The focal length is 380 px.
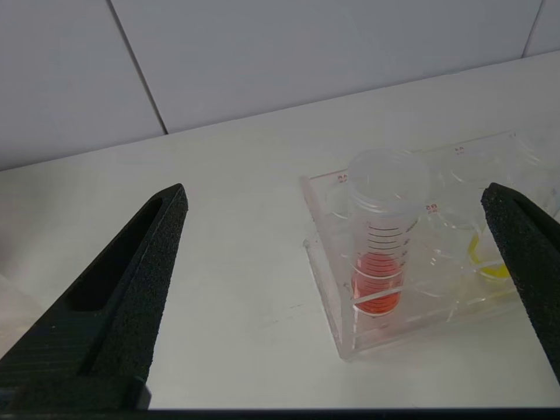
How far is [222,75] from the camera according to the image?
35.3 cm

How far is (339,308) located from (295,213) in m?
0.089

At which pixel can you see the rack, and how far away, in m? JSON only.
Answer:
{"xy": [339, 326], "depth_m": 0.232}

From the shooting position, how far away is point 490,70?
0.391 m

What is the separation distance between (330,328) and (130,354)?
0.171 m

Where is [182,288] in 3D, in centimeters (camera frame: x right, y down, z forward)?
(-6.7, 5.5, 26.7)

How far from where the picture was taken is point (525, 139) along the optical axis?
31.9 cm

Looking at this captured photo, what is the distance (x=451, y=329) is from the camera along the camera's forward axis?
22.3 cm

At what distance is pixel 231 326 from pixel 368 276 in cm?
10.8

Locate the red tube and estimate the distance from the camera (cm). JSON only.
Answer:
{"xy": [382, 233], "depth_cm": 15.2}

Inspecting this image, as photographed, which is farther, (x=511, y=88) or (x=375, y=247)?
(x=511, y=88)

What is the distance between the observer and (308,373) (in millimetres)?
219

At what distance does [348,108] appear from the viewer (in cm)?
37.7

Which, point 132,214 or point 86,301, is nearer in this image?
point 86,301

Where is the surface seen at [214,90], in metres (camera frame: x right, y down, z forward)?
(-0.061, -0.114, 0.364)

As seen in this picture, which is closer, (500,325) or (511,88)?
(500,325)

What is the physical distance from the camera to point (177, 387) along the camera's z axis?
0.737 ft

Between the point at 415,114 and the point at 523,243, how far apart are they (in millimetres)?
292

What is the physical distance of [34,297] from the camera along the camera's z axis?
279 mm
